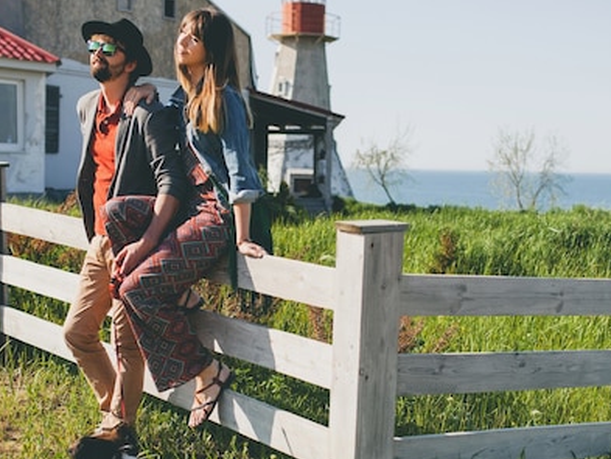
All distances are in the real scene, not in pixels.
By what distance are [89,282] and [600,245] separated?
21.8 ft

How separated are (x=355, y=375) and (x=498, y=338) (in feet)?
9.11

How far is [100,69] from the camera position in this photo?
14.1 ft

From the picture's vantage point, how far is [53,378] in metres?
5.46

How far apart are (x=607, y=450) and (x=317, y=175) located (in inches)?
779

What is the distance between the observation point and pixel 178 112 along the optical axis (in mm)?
4182

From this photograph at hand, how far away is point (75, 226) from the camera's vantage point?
5122 millimetres

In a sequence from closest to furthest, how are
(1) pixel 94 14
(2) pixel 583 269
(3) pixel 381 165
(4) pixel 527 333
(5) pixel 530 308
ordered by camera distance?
(5) pixel 530 308
(4) pixel 527 333
(2) pixel 583 269
(1) pixel 94 14
(3) pixel 381 165

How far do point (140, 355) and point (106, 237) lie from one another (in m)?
0.62

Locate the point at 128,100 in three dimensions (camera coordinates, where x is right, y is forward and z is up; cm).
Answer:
(-85, 423, 62)

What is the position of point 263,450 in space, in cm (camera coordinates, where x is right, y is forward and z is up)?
(-21, 435, -112)

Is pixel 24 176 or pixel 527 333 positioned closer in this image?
pixel 527 333

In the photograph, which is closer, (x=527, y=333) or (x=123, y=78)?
(x=123, y=78)

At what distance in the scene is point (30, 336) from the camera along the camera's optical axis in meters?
5.68

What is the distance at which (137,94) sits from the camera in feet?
13.8

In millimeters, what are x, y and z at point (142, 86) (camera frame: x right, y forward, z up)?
(-808, 4340, 707)

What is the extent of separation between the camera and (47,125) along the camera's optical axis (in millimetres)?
24128

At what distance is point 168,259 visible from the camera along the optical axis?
155 inches

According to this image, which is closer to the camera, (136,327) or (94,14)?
(136,327)

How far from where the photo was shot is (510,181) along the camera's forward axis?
5137 centimetres

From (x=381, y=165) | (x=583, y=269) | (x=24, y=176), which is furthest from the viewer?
(x=381, y=165)

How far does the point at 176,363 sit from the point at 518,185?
47.9 metres

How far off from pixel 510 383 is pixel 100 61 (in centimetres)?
248
